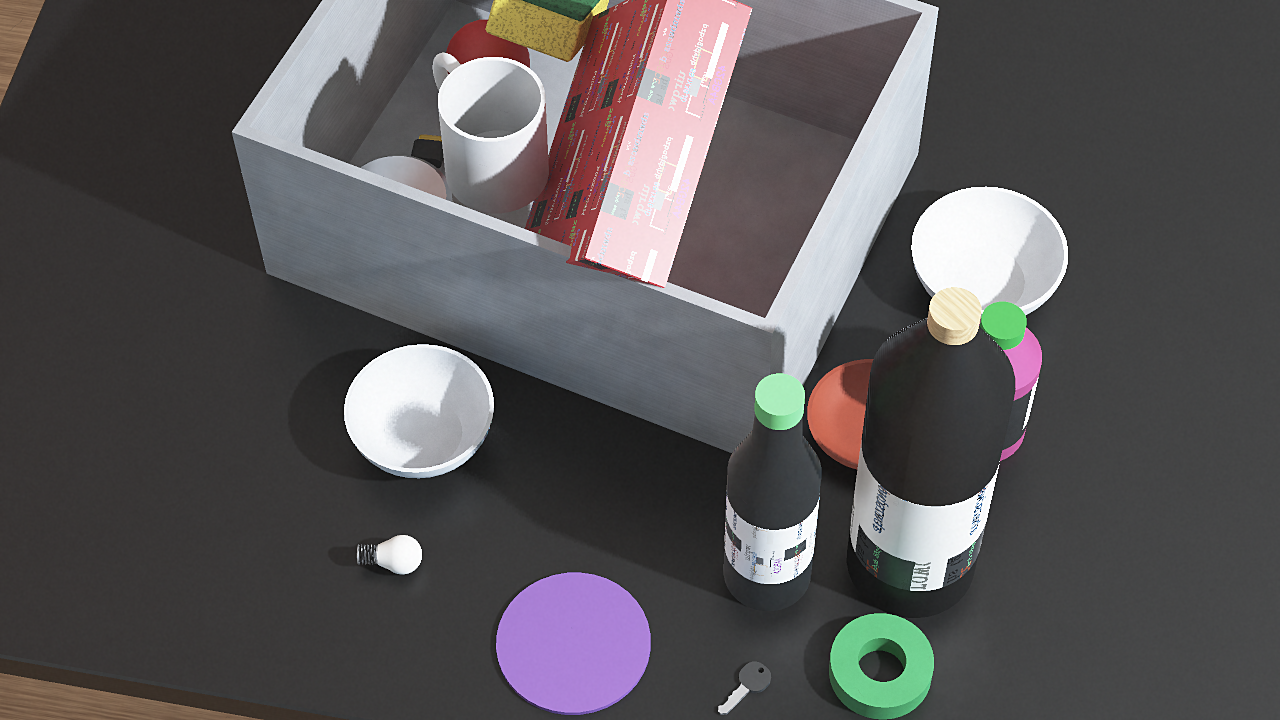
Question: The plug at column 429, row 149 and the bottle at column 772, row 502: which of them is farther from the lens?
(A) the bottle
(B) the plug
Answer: (B) the plug

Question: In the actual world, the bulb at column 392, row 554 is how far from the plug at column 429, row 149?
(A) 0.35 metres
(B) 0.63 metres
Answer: (A) 0.35 metres

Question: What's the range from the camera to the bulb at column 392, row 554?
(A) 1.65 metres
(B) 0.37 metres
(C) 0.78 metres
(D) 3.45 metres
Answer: (A) 1.65 metres

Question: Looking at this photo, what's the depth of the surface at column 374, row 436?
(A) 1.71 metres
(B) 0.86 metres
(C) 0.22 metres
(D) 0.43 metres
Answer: (A) 1.71 metres

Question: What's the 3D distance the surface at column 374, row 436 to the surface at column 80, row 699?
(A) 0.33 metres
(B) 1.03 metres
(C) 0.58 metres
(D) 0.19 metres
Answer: (B) 1.03 metres

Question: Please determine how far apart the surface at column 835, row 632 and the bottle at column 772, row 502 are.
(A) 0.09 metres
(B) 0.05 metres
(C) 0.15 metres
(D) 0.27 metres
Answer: (C) 0.15 metres

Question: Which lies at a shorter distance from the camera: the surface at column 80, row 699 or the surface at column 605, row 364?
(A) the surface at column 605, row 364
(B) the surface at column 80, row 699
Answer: (A) the surface at column 605, row 364

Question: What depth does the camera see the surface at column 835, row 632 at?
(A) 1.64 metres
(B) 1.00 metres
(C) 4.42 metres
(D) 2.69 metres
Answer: (A) 1.64 metres

